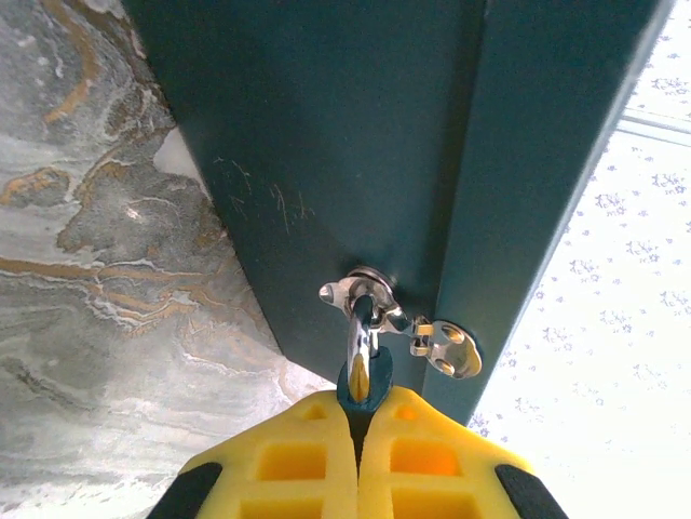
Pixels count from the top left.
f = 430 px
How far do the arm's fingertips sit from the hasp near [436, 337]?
about 25 millimeters
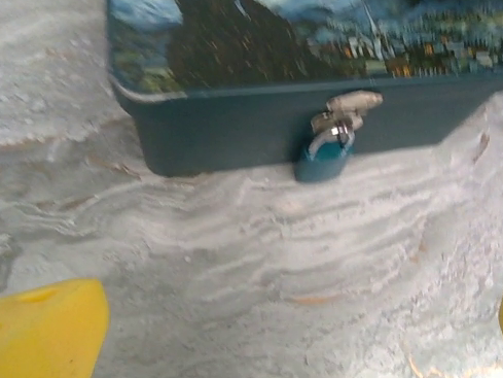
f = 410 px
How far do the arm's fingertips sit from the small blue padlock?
about 99 millimeters
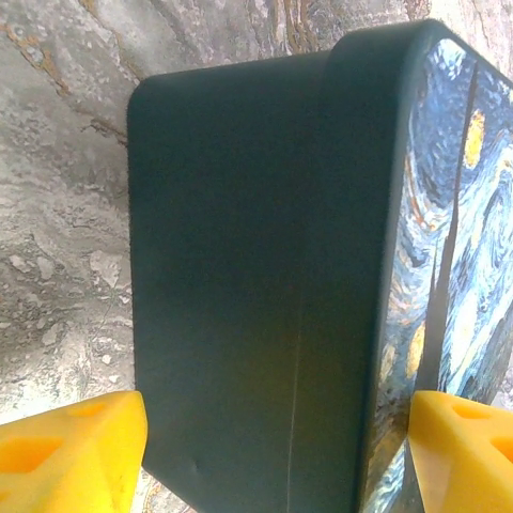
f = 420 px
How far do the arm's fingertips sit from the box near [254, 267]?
about 34 millimeters
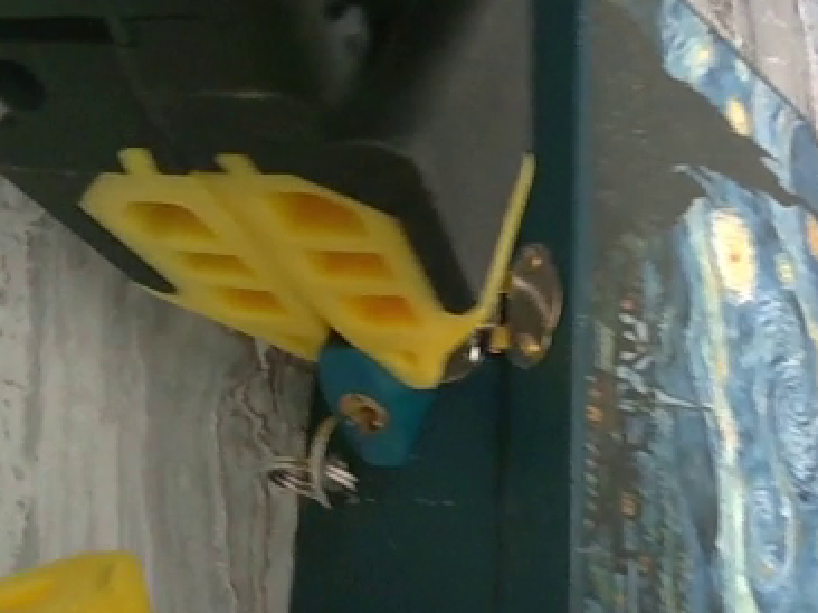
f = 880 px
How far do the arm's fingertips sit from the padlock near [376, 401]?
about 62 millimeters
